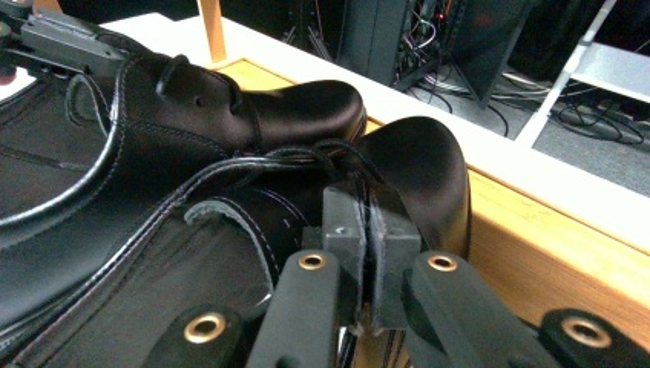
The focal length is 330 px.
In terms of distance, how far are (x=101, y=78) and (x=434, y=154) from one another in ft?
0.56

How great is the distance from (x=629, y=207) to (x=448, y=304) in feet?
0.88

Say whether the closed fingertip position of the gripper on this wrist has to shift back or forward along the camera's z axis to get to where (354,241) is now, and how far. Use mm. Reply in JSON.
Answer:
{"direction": "back", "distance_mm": 32}

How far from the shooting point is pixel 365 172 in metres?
0.14

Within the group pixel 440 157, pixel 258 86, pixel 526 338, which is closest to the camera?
pixel 526 338

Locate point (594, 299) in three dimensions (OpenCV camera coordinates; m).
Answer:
(0.157, 0.068, 0.193)

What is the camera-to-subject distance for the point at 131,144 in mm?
125

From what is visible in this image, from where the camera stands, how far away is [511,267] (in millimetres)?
205

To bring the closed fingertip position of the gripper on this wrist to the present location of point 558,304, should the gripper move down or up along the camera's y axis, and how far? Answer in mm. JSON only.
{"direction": "down", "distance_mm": 63}

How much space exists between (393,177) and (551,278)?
123 mm

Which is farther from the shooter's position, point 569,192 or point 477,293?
point 569,192

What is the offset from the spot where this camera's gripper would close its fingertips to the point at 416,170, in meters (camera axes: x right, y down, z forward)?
(0.041, -0.013, 0.068)

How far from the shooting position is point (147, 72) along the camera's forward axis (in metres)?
0.14

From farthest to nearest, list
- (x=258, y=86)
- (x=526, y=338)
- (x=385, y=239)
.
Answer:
(x=258, y=86)
(x=385, y=239)
(x=526, y=338)

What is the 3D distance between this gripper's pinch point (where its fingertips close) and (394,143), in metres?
0.10

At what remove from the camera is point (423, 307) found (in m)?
0.07

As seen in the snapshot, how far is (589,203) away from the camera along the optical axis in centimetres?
24.3

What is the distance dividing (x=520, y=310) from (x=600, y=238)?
8.9 centimetres

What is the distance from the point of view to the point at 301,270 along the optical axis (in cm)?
6.9

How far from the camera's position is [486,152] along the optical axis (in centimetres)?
27.7

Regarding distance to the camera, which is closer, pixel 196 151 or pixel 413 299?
pixel 413 299

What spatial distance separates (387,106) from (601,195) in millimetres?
188

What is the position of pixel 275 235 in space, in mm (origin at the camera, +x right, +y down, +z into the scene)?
(-14, 15, 97)

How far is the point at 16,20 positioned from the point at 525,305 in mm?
287

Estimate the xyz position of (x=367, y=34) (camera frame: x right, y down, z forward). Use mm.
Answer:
(169, -589, 1312)

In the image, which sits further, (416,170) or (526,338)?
(416,170)

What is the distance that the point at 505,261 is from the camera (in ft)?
0.68
